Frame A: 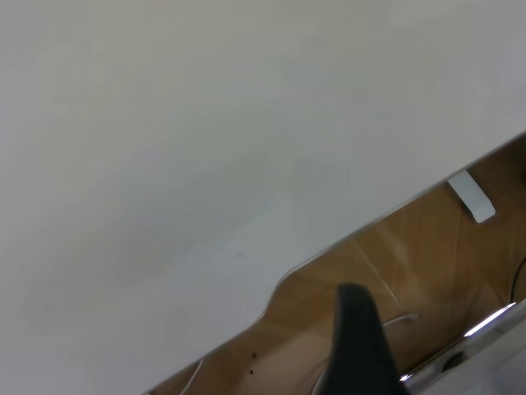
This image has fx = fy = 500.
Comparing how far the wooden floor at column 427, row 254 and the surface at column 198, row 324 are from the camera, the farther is the wooden floor at column 427, row 254.
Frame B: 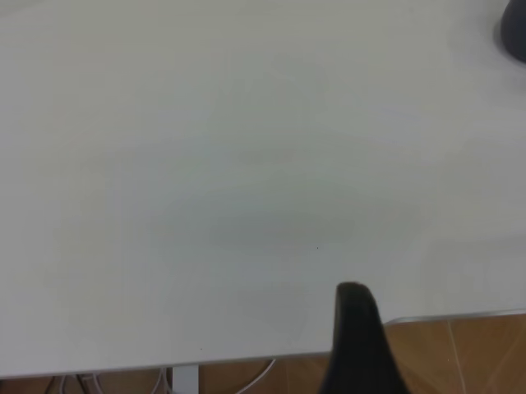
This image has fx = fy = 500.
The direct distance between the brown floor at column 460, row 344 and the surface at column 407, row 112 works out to 100.1 cm.
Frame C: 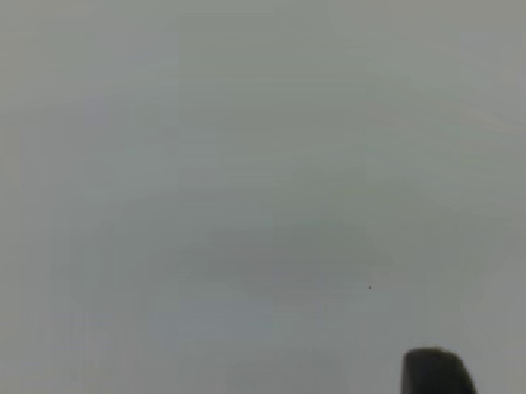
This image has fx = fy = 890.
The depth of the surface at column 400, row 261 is 49.3 cm.
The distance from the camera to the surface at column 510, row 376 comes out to 46.2 cm.
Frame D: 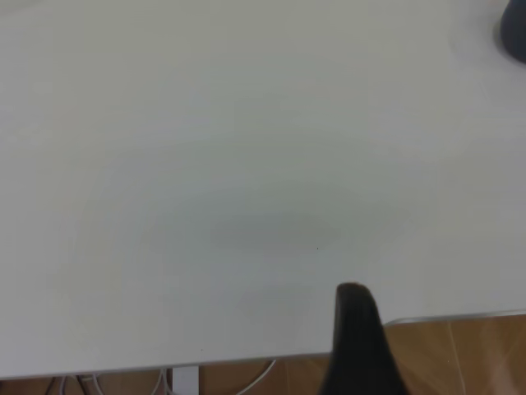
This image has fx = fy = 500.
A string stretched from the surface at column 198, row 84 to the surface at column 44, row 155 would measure 18.5 cm.
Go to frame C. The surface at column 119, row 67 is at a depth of 55.8 cm.
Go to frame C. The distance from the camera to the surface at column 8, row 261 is 50.5 cm.
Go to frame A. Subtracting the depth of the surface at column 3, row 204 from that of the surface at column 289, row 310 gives 88.6 cm.
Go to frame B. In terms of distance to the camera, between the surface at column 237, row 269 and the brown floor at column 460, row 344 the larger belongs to the brown floor at column 460, row 344.
